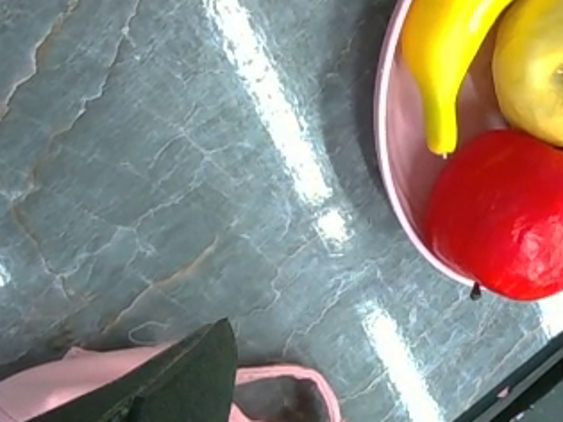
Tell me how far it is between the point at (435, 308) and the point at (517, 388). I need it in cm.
~10.3 centimeters
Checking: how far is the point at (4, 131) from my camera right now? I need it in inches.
~10.3 inches
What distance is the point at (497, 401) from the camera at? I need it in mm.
~415 millimeters
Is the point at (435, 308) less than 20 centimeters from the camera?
no
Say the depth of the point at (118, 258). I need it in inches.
~11.4 inches
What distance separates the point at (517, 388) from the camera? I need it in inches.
~16.5 inches
